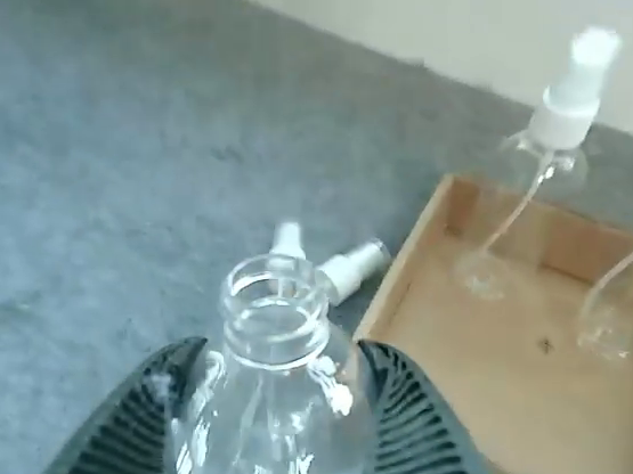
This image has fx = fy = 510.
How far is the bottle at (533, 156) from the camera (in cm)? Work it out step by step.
Real size ≈ 3.9 cm
Edges: (504, 140), (583, 185)
Size in pixels = √((583 - 504)² + (185 - 140)²) = 91 px
Distance from the camera = focal length × real size / size in pixels = 510 × 3.9 / 91 = 21.9 cm
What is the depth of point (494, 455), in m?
0.230
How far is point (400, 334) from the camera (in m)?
0.270
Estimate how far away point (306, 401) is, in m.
0.099
